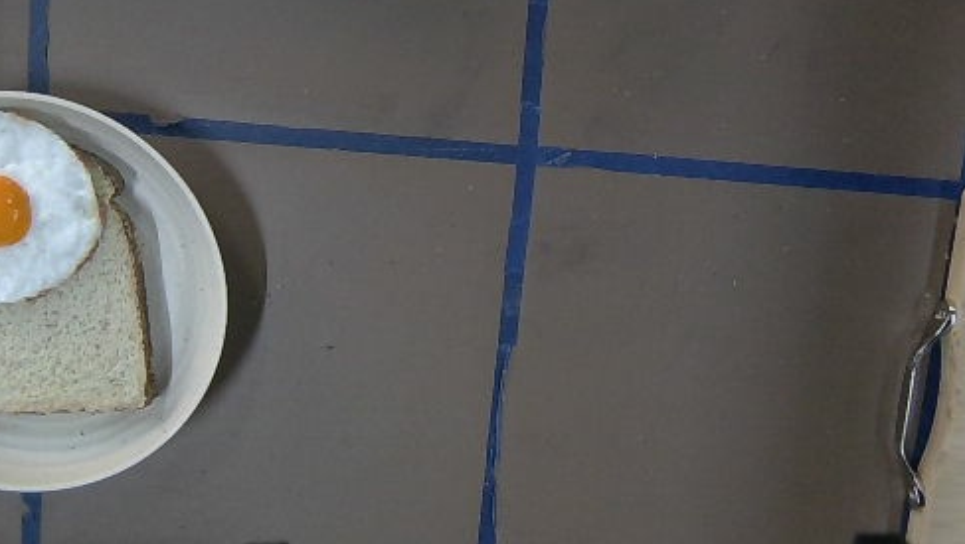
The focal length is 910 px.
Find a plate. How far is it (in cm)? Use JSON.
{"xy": [12, 453], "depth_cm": 46.9}
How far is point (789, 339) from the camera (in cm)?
49.5
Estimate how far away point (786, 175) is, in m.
0.481
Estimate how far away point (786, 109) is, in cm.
47.5
